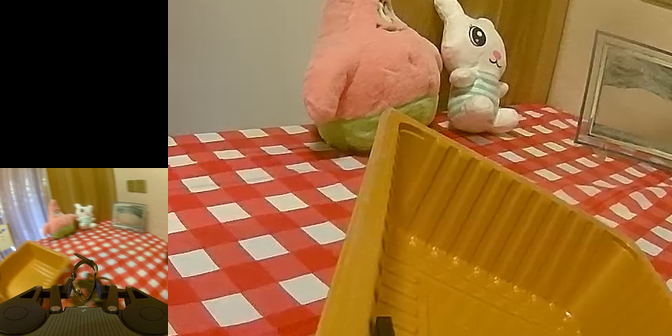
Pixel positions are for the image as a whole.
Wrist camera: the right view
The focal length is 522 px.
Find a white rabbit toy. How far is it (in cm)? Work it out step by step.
Location: (473, 73)
Endpoints: (471, 17), (485, 133)
Size in the image = √((485 − 471)² + (133 − 17)²) = 117 px
Physical size ≈ 15.5 cm
Depth = focal length × physical size ÷ size in the image = 522 × 15.5 ÷ 117 = 69.2 cm
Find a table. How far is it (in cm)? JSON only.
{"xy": [180, 241], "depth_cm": 35.1}
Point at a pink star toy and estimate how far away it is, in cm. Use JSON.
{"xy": [369, 51], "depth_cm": 51.3}
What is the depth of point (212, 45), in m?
0.929
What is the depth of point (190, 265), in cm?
32.8
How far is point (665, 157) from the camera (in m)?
0.681
